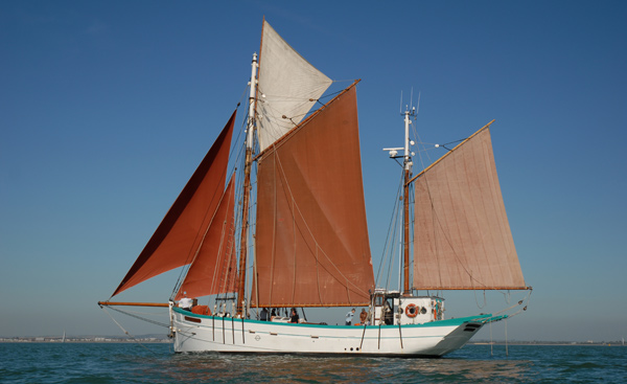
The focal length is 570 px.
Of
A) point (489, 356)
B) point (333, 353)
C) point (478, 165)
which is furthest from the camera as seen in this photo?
point (489, 356)

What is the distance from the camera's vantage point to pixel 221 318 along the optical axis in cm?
3472

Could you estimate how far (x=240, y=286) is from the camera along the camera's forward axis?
37062mm

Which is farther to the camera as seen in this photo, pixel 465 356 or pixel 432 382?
pixel 465 356

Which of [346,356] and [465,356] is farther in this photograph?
[465,356]

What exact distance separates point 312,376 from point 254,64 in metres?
24.5

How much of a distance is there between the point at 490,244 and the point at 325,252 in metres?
11.6

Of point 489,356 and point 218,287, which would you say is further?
point 489,356

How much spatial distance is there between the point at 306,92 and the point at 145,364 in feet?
68.9

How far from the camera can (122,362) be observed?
33.2m

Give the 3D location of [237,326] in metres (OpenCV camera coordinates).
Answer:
(-4.60, 8.19, 34.69)

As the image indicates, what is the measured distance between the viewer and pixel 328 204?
37.4 metres

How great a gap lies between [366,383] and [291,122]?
21961mm

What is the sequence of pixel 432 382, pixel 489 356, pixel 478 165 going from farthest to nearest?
pixel 489 356
pixel 478 165
pixel 432 382

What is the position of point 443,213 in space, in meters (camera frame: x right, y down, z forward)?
(9.22, 1.55, 40.44)

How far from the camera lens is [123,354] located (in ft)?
150

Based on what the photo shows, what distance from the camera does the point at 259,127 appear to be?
40812 mm

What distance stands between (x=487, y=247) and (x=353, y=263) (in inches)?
381

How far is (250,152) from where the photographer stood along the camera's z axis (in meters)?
40.2

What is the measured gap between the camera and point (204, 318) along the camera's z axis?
35031 millimetres

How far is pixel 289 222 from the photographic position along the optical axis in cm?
3750

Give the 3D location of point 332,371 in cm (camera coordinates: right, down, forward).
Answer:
(91, 843, 2678)

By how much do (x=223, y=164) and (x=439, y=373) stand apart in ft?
62.1
